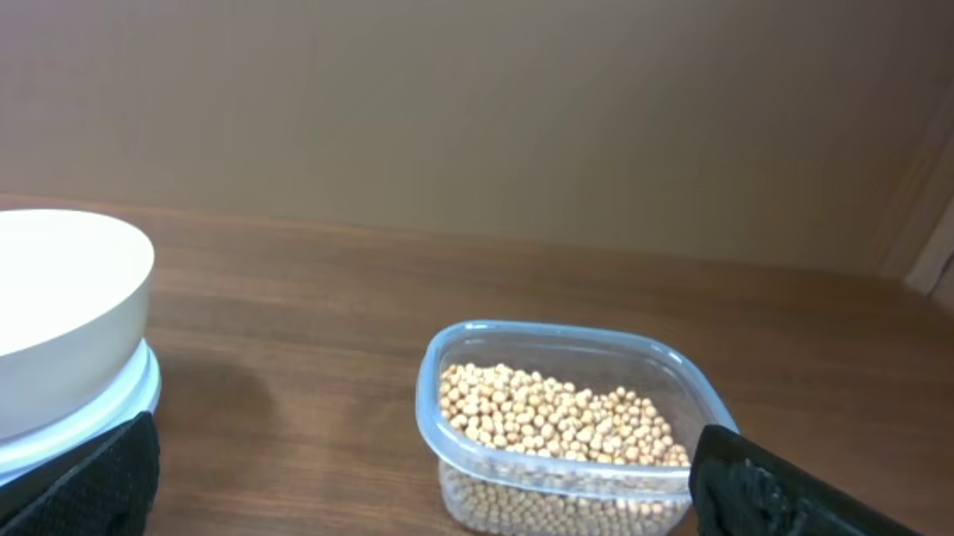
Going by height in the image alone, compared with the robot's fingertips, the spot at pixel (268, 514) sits lower.
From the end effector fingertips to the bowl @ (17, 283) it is 14.7 inches.
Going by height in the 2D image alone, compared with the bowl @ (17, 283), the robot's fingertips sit lower.
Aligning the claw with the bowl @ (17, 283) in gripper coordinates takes 10.6 inches left and 3.9 inches down.
